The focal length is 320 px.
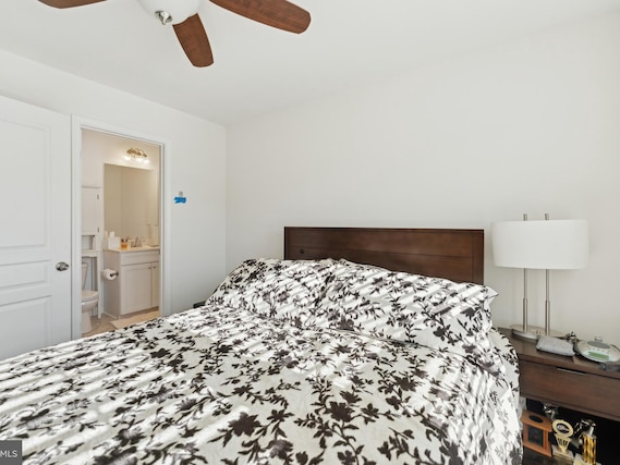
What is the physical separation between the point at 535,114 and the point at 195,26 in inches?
76.1

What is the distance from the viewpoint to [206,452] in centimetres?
78

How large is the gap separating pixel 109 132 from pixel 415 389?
110 inches

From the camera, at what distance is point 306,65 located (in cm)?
224

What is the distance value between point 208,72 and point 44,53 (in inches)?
41.3

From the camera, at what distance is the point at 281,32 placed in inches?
72.8

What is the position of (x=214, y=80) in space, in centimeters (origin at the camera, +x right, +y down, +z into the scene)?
(-75, -118, 242)

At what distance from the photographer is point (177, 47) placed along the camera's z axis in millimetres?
1981

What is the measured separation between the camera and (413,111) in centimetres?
233

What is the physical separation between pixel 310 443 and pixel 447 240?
1616mm

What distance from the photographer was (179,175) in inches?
120

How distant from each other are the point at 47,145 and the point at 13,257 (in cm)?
78

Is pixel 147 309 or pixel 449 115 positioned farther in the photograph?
pixel 147 309

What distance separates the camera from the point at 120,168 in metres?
4.57

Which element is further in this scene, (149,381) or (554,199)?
(554,199)

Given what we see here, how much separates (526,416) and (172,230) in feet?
9.70

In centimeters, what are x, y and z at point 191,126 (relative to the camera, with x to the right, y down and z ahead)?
(-121, -107, 315)

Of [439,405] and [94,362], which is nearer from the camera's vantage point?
[439,405]

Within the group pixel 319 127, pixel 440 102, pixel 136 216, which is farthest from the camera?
pixel 136 216

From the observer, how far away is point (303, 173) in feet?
9.48

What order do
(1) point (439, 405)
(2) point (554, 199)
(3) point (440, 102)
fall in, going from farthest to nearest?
(3) point (440, 102) > (2) point (554, 199) > (1) point (439, 405)

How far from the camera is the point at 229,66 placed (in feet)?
7.32

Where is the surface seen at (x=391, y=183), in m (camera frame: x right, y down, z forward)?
(0.61, -0.37, 2.43)
